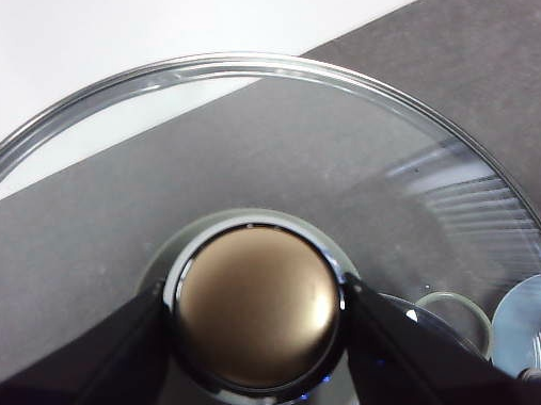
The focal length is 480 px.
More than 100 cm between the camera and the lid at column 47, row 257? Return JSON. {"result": false}
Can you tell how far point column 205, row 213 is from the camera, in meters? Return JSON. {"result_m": 0.664}
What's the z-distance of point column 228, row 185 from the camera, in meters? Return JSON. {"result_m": 0.681}
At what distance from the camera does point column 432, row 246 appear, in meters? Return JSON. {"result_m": 0.593}
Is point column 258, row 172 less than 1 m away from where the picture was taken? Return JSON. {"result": true}
